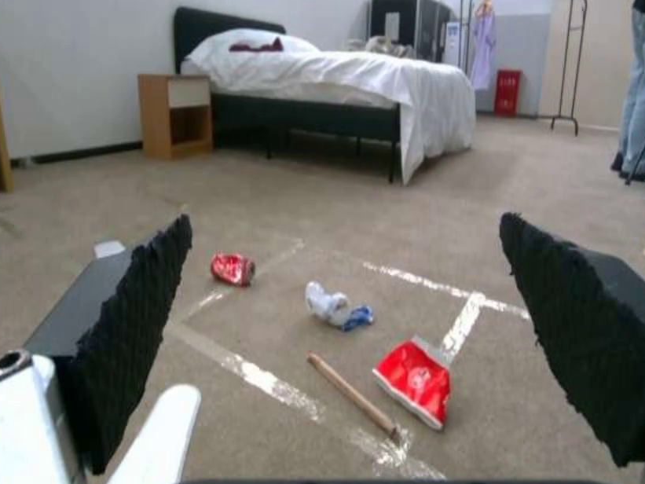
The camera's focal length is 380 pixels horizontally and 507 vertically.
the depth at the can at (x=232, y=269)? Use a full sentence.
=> The distance between the lens and the can at (x=232, y=269) is 1.177 meters.
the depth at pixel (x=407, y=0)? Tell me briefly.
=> The distance between the lens and pixel (x=407, y=0) is 5.433 meters.
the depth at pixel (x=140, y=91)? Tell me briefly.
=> The distance between the lens and pixel (x=140, y=91) is 2.677 meters.
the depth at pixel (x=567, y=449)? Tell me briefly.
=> The distance between the lens and pixel (x=567, y=449) is 0.698 meters.
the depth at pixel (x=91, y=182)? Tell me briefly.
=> The distance between the lens and pixel (x=91, y=182) is 2.128 meters.
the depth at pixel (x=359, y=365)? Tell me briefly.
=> The distance between the lens and pixel (x=359, y=365) is 0.874 meters.
